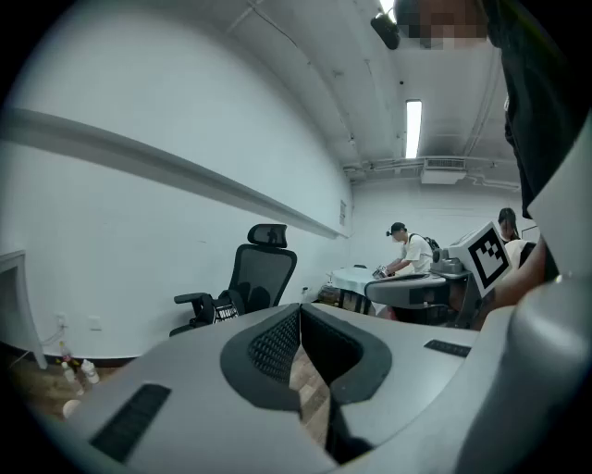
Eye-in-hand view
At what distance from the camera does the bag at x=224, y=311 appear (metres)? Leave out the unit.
0.656
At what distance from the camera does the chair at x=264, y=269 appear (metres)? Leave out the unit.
0.897
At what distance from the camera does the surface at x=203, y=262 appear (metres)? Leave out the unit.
0.903
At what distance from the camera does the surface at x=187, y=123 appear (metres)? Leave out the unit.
0.595
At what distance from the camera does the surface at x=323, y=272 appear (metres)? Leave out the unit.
2.478
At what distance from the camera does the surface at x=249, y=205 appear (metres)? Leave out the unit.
1.224
